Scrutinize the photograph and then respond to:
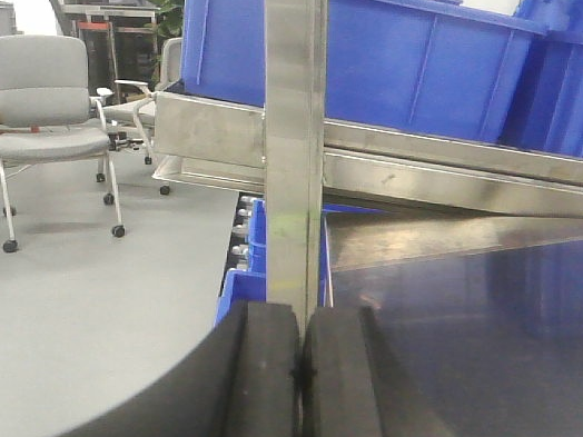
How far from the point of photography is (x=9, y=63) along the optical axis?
2301 millimetres

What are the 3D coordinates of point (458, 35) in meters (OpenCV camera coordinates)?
(0.216, -0.237, 0.715)

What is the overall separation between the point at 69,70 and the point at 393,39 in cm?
204.6

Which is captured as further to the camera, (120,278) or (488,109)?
(120,278)

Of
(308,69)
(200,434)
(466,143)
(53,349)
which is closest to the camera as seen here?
(200,434)

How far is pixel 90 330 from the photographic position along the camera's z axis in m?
1.681

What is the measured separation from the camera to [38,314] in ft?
5.783

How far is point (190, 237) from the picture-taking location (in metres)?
2.360

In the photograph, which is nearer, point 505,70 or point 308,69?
point 308,69

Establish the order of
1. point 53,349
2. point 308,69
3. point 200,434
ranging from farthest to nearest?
1. point 53,349
2. point 308,69
3. point 200,434

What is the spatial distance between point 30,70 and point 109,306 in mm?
1169

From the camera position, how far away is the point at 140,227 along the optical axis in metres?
2.438

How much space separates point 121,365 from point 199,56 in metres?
1.073

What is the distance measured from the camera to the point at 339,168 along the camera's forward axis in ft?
2.056

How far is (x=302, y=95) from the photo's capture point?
54.8 centimetres

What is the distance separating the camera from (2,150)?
2171mm

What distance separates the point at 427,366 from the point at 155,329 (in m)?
1.427

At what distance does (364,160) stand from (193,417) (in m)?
0.563

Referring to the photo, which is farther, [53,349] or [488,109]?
[53,349]

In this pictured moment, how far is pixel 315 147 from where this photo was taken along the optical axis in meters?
0.565

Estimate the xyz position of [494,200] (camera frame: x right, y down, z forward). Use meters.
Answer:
(0.236, -0.021, 0.644)

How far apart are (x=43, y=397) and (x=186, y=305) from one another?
0.538 m

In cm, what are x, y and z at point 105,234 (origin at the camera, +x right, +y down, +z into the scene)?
(-79.7, 6.7, 236.3)
